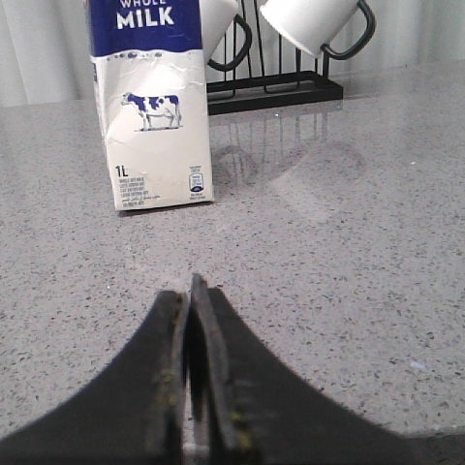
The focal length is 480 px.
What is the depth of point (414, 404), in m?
0.181
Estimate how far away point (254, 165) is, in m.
0.421
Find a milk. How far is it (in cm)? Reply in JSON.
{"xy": [145, 41], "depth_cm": 30.3}
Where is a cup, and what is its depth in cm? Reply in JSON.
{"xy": [309, 23], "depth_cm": 52.5}
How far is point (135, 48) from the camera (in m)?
0.304
